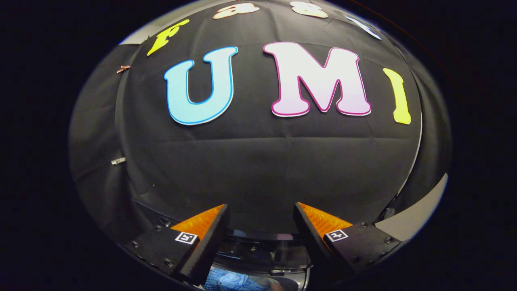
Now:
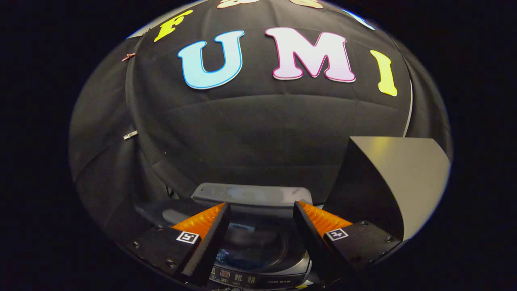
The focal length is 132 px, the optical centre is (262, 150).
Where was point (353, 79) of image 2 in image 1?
[368, 111]
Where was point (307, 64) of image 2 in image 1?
[315, 94]
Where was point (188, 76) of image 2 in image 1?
[172, 107]
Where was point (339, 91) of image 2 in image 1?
[353, 128]
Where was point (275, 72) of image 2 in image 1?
[274, 106]
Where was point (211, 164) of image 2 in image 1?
[199, 208]
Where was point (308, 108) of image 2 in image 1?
[315, 153]
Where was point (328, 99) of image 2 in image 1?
[339, 140]
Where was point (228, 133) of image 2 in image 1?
[217, 180]
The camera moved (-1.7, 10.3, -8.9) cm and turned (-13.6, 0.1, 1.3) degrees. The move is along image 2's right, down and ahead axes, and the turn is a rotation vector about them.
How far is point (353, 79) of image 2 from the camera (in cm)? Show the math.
Match in image 1: (368, 111)
Lens distortion: too large to triangulate
Estimated depth ≈ 37.2 cm
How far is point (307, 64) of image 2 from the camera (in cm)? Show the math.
Match in image 1: (315, 94)
Lens distortion: too large to triangulate
Estimated depth ≈ 37.8 cm
